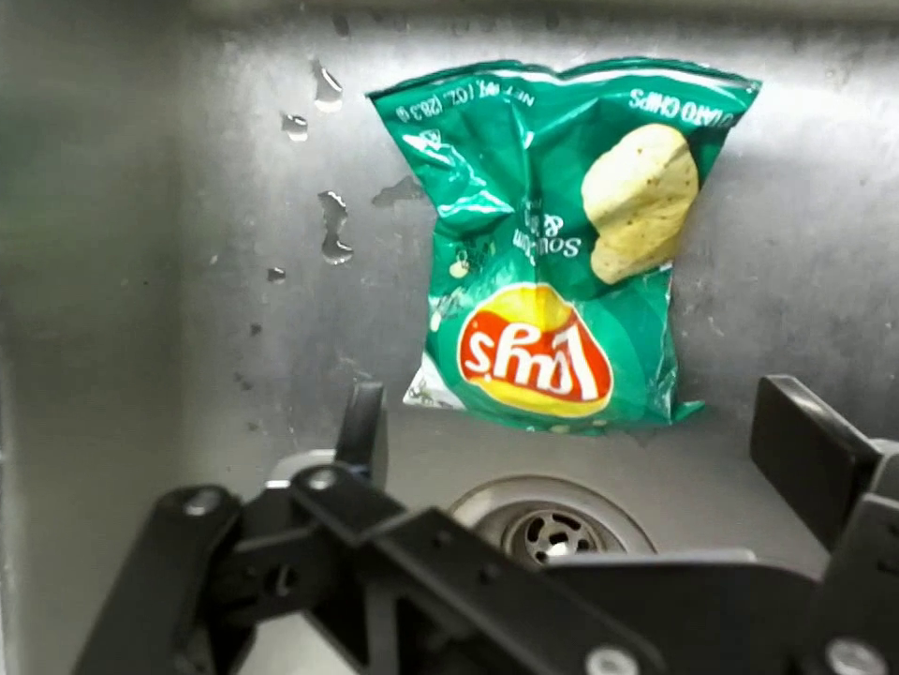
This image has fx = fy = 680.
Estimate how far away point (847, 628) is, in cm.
7.3
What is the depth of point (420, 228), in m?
0.30
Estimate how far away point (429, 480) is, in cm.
32.9
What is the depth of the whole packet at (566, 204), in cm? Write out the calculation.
Physical size ≈ 12.9 cm
Edge pixels: (563, 70), (572, 432)
Apparent size = √((572 − 563)² + (432 − 70)²) = 362 px
Distance from the camera = focal length × physical size ÷ apparent size = 680 × 12.9 ÷ 362 = 24.2 cm
